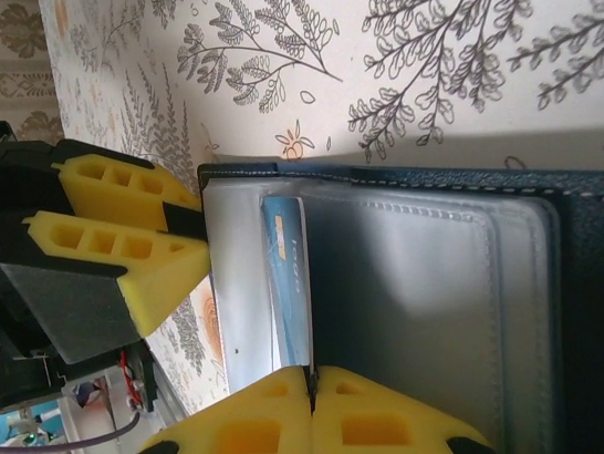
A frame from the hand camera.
2 inches: is the light blue card seen at [287, 280] farther than that from the camera?
Yes
Which sits further from the lens, the card holder seen at [602, 324] or pixel [386, 155]?
I'd go with pixel [386, 155].
What's the z-distance of pixel [423, 406] from the camera?
I'd say 2.8 inches.
